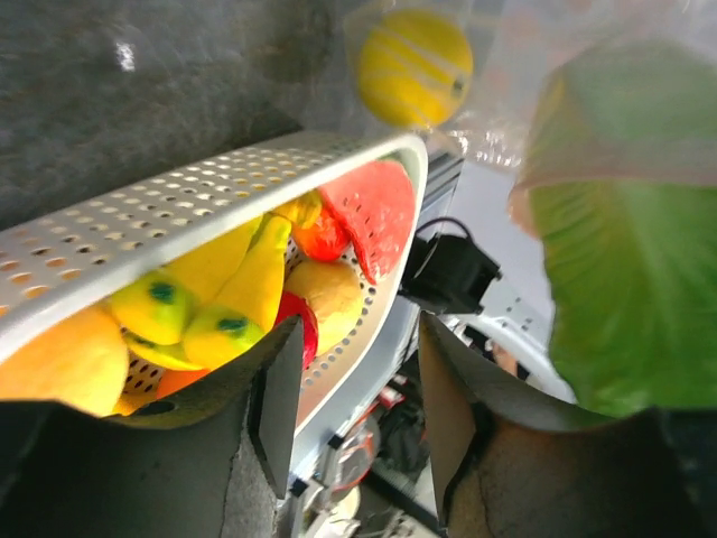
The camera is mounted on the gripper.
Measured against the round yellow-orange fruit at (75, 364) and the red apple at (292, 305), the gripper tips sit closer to the round yellow-orange fruit.
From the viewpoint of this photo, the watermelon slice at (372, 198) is 0.308 m away.
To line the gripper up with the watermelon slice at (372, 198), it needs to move 0.007 m right.
